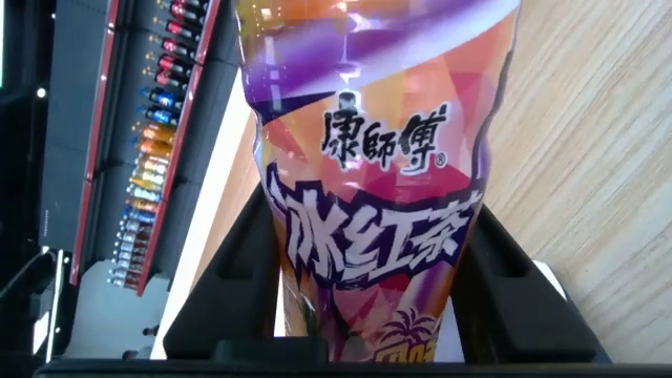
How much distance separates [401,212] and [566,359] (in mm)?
41

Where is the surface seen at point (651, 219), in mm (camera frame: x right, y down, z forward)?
(138, 14, 150)

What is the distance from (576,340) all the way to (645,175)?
135mm

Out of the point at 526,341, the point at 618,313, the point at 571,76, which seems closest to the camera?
the point at 526,341

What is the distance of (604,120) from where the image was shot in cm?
18.1

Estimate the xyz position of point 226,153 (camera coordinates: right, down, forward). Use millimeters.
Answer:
(-91, -29, 290)

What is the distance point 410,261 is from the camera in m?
0.076

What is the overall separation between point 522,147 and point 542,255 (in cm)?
7.3

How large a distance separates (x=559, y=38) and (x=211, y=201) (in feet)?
0.956

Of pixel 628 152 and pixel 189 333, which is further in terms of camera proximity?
pixel 628 152

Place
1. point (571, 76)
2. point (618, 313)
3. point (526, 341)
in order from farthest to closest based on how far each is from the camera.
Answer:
point (571, 76), point (618, 313), point (526, 341)

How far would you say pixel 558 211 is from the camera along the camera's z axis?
190 millimetres

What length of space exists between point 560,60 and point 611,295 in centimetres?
14.4

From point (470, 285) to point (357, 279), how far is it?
30 mm

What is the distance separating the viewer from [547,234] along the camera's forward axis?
19.2cm

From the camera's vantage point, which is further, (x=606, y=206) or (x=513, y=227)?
(x=513, y=227)

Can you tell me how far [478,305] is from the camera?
82 millimetres

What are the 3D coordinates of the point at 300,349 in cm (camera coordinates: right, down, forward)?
(-0.6, 2.8, 6.0)

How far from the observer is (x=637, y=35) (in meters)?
0.178

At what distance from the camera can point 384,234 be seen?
7.1 cm

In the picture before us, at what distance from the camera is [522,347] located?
2.58 inches

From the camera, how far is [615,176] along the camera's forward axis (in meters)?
0.168

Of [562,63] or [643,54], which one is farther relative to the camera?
[562,63]
